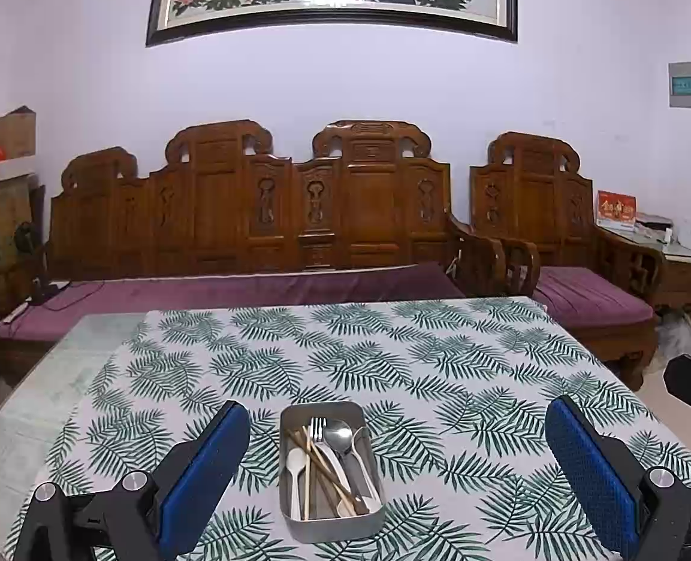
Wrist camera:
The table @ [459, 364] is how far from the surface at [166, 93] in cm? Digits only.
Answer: 172
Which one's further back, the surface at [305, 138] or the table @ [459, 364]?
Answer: surface at [305, 138]
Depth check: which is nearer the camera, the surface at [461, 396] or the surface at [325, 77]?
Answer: surface at [461, 396]
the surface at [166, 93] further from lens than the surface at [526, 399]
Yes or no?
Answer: yes
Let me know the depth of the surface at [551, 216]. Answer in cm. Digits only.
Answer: 160
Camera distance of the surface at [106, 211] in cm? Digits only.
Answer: 156
